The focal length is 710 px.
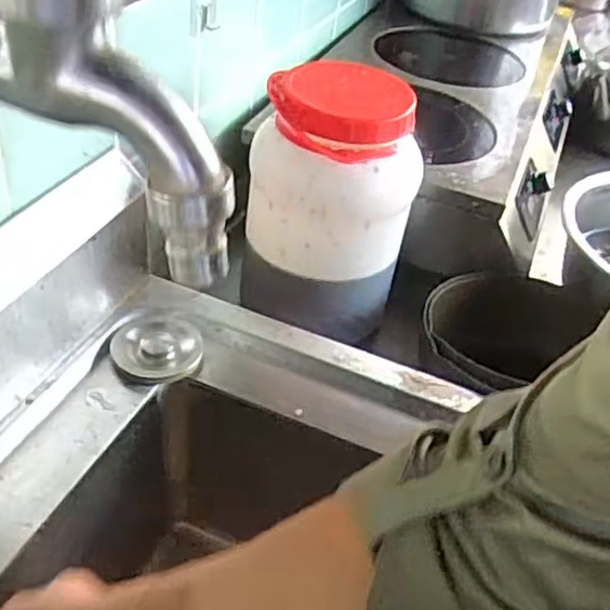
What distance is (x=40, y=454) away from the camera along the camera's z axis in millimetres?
577

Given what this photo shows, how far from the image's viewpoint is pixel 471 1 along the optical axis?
3.651ft

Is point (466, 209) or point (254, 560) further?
point (466, 209)

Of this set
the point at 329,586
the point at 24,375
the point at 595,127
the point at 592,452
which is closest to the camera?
the point at 592,452

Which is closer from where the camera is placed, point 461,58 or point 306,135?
point 306,135

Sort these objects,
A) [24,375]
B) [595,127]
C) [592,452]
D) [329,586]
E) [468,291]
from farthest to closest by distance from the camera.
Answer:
[595,127], [468,291], [24,375], [329,586], [592,452]

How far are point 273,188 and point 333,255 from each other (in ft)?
0.29

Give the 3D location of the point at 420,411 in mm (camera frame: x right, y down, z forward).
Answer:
(103, 96, 643)

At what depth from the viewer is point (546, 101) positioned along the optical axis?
108.5cm

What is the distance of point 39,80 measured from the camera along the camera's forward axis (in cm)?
15.7

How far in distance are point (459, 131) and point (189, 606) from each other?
75.1 cm

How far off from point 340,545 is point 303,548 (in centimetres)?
2.2

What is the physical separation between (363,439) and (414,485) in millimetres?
261

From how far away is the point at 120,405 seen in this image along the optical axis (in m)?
0.62

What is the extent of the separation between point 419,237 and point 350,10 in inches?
19.68

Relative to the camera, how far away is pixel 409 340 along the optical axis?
2.864 feet

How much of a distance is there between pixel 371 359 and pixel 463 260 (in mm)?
222

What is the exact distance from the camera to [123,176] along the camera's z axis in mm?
681

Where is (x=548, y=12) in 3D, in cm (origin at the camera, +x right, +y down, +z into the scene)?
(39.9, -47.9, 118.4)

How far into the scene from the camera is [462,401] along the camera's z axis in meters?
0.64

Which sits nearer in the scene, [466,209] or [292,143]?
[292,143]

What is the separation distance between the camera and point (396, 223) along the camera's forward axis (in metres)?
0.70

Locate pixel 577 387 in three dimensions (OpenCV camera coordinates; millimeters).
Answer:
(113, 35, 302)
